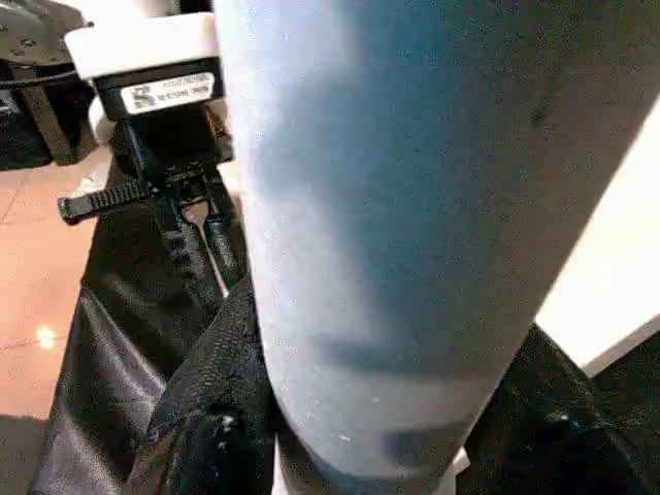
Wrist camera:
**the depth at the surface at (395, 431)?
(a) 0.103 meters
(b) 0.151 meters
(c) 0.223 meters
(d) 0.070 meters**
(d)

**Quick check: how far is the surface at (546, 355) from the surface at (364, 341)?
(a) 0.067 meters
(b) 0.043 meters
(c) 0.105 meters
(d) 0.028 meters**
(b)

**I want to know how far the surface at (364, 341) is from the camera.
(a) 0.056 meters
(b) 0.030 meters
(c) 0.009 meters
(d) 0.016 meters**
(a)

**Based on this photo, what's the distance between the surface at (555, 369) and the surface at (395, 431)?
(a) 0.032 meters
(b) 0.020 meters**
(a)

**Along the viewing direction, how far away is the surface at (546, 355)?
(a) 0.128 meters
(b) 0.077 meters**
(b)

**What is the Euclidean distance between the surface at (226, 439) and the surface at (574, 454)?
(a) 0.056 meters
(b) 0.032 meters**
(a)

